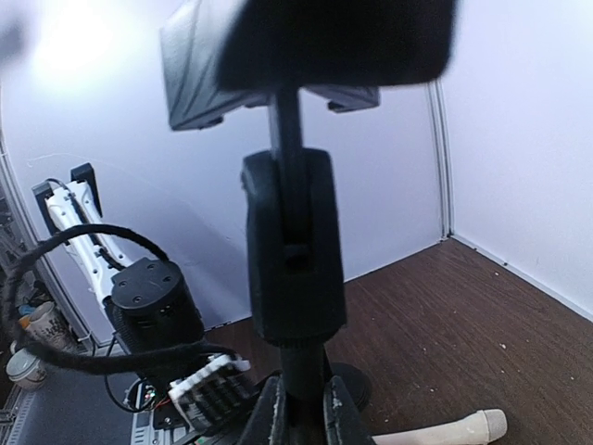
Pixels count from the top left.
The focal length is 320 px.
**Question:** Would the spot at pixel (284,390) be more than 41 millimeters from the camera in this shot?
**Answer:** Yes.

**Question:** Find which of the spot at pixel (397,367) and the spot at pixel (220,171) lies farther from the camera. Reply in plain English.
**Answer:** Looking at the spot at pixel (397,367) and the spot at pixel (220,171), the one further back is the spot at pixel (220,171).

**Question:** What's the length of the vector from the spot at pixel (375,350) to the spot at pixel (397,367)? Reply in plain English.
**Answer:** Measured point to point, the spot at pixel (375,350) and the spot at pixel (397,367) are 56 millimeters apart.

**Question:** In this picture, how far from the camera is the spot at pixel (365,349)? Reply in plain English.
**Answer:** The picture puts the spot at pixel (365,349) at a depth of 521 millimeters.

